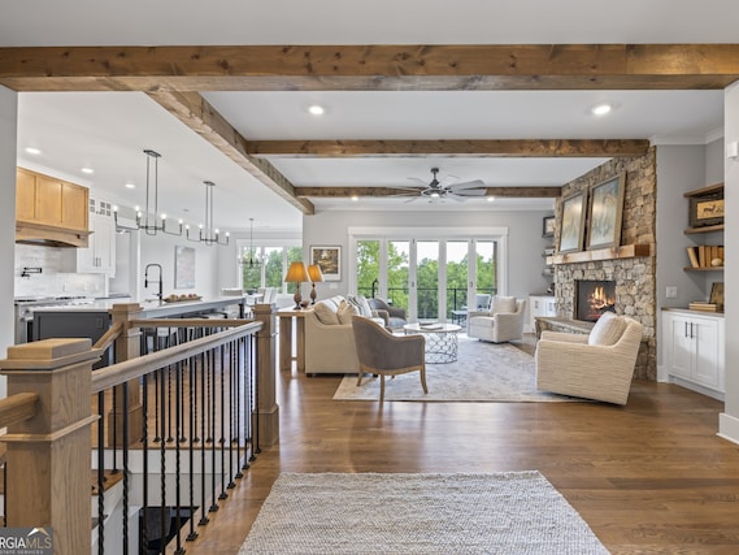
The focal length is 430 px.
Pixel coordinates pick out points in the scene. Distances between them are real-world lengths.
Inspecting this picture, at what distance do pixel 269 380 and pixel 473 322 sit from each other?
5.20 metres

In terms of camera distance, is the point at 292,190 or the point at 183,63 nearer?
the point at 183,63

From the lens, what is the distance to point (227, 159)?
18.0 feet

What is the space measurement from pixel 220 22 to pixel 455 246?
6916 mm

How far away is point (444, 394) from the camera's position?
4181 millimetres

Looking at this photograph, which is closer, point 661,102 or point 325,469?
point 325,469

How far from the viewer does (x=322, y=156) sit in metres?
4.91

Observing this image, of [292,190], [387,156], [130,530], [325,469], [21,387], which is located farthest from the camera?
[292,190]

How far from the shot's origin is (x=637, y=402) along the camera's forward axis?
3.91 meters

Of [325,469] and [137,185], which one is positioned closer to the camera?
[325,469]

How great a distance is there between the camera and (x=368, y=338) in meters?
4.14

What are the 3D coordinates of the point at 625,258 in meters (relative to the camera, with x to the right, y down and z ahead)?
(3.06, -0.23, 4.99)

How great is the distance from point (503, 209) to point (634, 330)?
5.39 m

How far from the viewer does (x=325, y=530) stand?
202cm

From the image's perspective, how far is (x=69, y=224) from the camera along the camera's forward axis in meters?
6.49

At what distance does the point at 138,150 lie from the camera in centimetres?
513

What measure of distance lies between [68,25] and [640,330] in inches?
187

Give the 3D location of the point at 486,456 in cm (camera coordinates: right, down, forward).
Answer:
(77, 118, 278)

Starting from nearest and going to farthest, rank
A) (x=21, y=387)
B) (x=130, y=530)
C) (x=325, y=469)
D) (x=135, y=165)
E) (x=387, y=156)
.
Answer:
(x=21, y=387) < (x=325, y=469) < (x=130, y=530) < (x=387, y=156) < (x=135, y=165)

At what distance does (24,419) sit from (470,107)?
3.77 m

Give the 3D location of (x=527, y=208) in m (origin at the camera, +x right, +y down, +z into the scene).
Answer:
(3.27, -1.42, 8.70)

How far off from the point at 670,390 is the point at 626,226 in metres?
1.99

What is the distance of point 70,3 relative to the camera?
8.02ft
